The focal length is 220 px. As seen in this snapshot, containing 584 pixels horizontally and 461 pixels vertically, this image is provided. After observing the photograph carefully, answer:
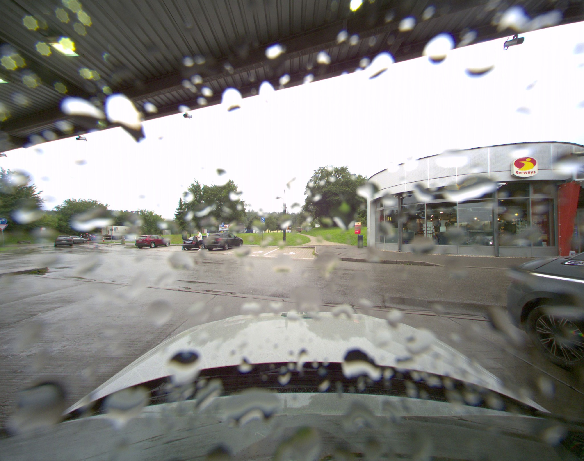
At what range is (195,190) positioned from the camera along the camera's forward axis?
176ft

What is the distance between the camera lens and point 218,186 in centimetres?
5995

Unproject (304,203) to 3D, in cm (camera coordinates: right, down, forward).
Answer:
(180, -534, 4646)

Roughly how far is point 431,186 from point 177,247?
2744 centimetres

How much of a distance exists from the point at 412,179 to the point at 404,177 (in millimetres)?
483

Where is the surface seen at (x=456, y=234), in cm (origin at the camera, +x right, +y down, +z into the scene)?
(886, 31, 1208)

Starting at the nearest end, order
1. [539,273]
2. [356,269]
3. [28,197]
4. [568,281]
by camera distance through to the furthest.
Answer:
1. [568,281]
2. [539,273]
3. [356,269]
4. [28,197]

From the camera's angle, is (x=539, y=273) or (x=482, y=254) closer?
(x=539, y=273)

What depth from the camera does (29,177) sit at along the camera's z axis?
1610 inches

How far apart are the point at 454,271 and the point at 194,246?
2076 centimetres

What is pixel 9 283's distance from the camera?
6.92 metres

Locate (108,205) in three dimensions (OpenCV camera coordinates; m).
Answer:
(-63.12, -7.79, 73.63)

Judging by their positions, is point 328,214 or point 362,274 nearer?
point 362,274

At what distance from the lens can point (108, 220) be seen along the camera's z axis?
71.6 m

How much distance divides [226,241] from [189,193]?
1640 inches

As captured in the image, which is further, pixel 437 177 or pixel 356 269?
pixel 437 177

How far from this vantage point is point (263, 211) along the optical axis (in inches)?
1000

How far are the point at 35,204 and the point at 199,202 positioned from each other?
30.5 meters

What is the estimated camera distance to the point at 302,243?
77.1 ft

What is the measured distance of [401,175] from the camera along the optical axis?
13.5 metres

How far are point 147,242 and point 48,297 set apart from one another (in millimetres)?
24914

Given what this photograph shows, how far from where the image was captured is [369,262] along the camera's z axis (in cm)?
1029

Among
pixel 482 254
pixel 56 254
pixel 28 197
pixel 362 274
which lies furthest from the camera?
pixel 28 197
